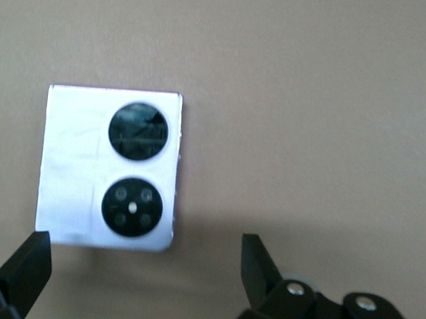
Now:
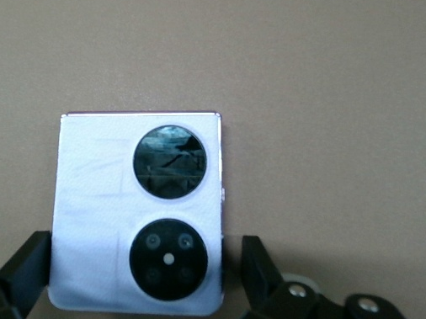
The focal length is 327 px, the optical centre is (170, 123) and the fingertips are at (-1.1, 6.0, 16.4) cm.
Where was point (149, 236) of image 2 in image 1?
[118, 190]
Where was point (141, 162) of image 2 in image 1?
[115, 130]
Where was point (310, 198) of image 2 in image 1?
[249, 164]
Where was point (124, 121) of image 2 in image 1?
[102, 96]
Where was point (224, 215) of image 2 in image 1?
[179, 176]
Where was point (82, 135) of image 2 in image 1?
[66, 105]
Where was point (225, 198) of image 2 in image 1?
[181, 162]
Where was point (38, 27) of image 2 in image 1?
[25, 4]
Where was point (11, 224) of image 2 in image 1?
[3, 175]
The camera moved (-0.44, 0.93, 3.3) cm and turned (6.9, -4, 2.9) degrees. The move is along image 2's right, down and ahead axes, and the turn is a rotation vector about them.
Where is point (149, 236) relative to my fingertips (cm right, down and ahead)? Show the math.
In image 1: (118, 190)
Lens distortion: small
Corrected for the turn = (118, 190) rotated by (-6.9, 4, -2.9) degrees = (144, 234)
Parallax in x = 144 - 149 = -5 px, too small to triangulate
Estimated depth ~ 13.6 cm
Right of the camera = (x - centre x) * depth / focal length = (149 - 170) * 13.6 / 327 = -0.9 cm
Down from the camera = (y - centre y) * depth / focal length = (236 - 123) * 13.6 / 327 = 4.7 cm
Offset = (right, down, depth) - fingertips = (-0.9, 4.7, 13.6) - (-1.1, 6.0, 16.4) = (0.2, -1.3, -2.8) cm
Would closing now pinch that exact spot? maybe
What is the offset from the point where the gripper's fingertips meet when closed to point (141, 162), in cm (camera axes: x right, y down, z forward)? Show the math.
In image 1: (115, 130)
Lens distortion: small
Corrected for the turn = (115, 130) rotated by (-6.9, 4, -2.9) degrees = (139, 172)
Parallax in y = 172 - 162 = 10 px
Pixels from centre = 172 - 123 = 49 px
Depth = (focal length * move down - pixels from centre * move ahead) / parallax = (327 * 0.93 - 49 * 3.3) / 10 = (304.11 - 161.7) / 10 = 142.41 / 10 = 14.2 cm
Right of the camera = (x - centre x) * depth / focal length = (141 - 170) * 14.2 / 327 = -1.3 cm
Down from the camera = (y - centre y) * depth / focal length = (162 - 123) * 14.2 / 327 = 1.7 cm
Offset = (right, down, depth) - fingertips = (-1.3, 1.7, 14.2) - (-1.1, 6.0, 16.4) = (-0.2, -4.3, -2.2) cm
Would closing now pinch that exact spot? no
